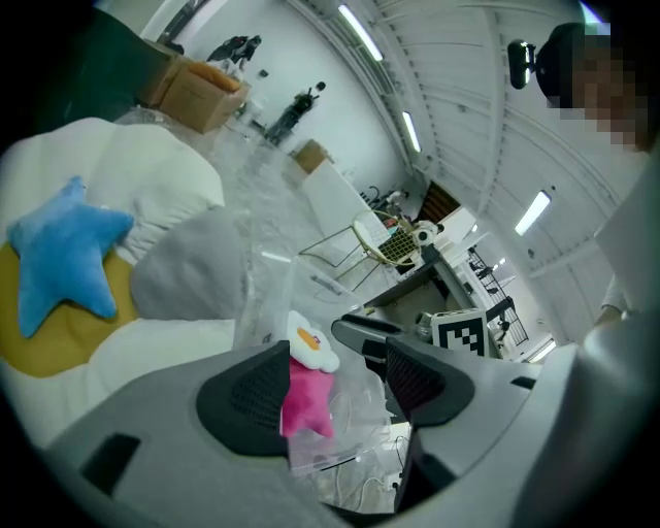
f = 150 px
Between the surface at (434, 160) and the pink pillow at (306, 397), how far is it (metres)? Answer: Approx. 4.90 m.
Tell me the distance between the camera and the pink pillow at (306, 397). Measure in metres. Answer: Approx. 0.41 m.
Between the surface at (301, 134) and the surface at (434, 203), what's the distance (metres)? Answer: Approx. 4.51 m.
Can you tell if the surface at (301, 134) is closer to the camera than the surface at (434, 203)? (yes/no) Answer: Yes.
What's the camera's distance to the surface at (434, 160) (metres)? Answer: Approx. 3.16 m.
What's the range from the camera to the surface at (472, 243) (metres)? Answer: Approx. 3.06 m.
